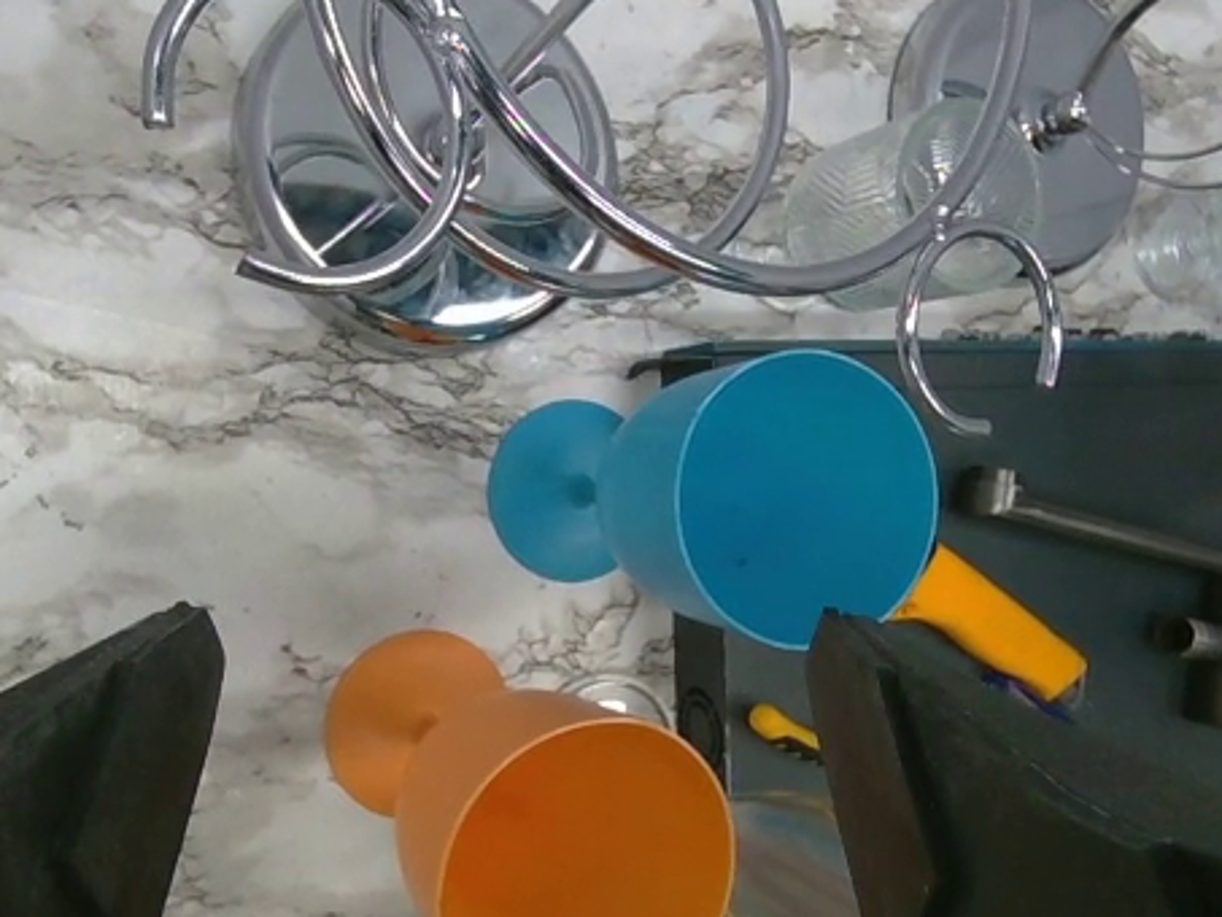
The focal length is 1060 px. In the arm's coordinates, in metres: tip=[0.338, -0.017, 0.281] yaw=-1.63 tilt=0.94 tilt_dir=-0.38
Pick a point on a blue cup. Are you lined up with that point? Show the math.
Blue cup: pixel (770, 494)
Going straight down, the gripper lands at: (261, 555)
Gap right in the image: about 0.151 m
Gap up in the image: about 0.021 m
Image right, in the arm's axes = (cos(yaw), sin(yaw)) = (cos(-1.63), sin(-1.63)) = (-0.059, -0.998)
Image up, in the arm's axes = (-sin(yaw), cos(yaw)) = (0.998, -0.059)
Move = gap right * image right + gap up * image up = 0.151 * (-0.059, -0.998) + 0.021 * (0.998, -0.059) = (0.012, -0.152) m
Goal = tip + move = (0.338, -0.017) + (0.012, -0.152) = (0.350, -0.169) m
Distance to move = sqrt(0.012^2 + (-0.152)^2) = 0.152 m
Lined up (within 0.02 m)? 0.152 >= 0.02, so no
